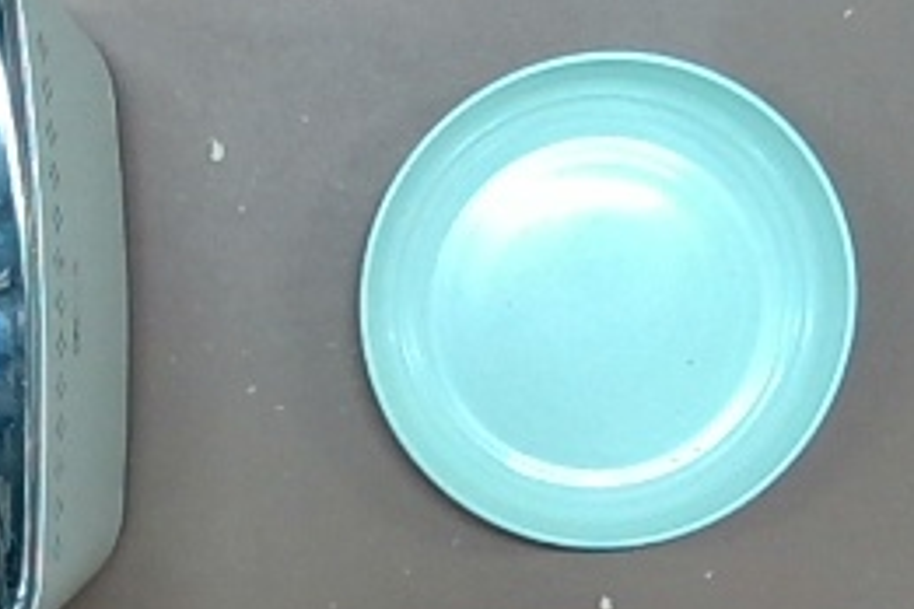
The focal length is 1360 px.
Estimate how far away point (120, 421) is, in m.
0.563
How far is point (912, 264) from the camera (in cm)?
56.3
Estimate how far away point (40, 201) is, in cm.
40.4
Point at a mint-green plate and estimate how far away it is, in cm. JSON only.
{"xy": [607, 274], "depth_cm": 56.1}
